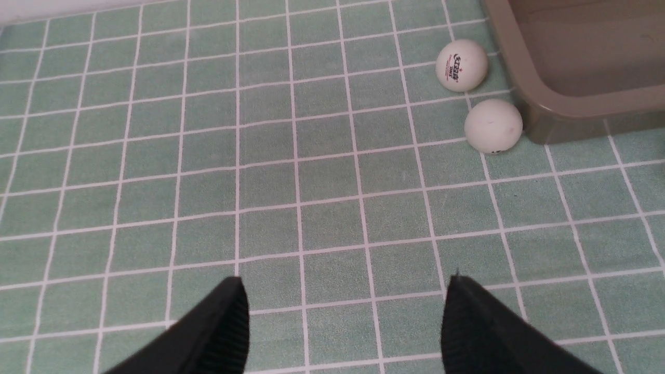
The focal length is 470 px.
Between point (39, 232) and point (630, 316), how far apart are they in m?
0.42

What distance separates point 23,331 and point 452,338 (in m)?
0.34

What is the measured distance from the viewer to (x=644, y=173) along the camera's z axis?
0.34 meters

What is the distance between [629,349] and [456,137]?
0.18 m

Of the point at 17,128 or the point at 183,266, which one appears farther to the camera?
the point at 17,128

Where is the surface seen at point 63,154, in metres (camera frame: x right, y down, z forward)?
(-0.228, -0.033, 0.395)

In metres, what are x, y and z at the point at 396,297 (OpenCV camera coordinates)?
(0.042, 0.071, 0.318)

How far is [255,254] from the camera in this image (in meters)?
0.34

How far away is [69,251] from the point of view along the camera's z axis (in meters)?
0.35

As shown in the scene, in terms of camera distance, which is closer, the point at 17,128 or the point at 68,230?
the point at 68,230

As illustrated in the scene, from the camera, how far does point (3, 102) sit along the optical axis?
42.6 centimetres

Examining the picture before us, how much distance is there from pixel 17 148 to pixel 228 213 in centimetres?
20.3

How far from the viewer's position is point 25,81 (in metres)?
0.43

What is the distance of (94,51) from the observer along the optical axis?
443mm

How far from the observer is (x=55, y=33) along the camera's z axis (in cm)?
45.8

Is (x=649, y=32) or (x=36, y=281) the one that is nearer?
(x=36, y=281)

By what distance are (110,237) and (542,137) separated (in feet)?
1.09

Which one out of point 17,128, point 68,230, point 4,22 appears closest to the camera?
point 68,230

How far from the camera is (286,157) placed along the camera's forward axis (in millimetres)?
374

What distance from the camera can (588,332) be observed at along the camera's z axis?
298 mm

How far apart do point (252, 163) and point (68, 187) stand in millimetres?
150

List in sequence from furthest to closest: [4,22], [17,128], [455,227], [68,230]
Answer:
[4,22], [17,128], [68,230], [455,227]

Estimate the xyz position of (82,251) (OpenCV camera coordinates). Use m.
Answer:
(-0.190, 0.044, 0.354)
